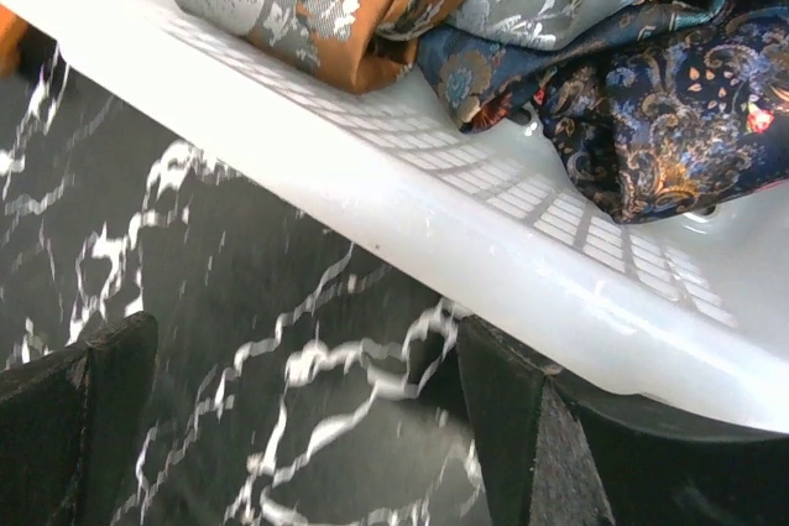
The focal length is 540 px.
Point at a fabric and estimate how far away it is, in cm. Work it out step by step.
Position in the image: (707, 114)
Opposite edges: (692, 30), (749, 192)
Size in pixels = √((749 - 692)² + (192 - 30)²) = 172 px
Actual size ≈ 4.3 cm
Distance = focal length × actual size / size in pixels = 540 × 4.3 / 172 = 13.5 cm
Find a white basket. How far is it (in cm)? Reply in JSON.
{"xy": [690, 308], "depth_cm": 9.2}
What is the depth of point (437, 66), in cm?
16.2
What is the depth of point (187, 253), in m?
0.238
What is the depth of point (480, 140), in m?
0.168
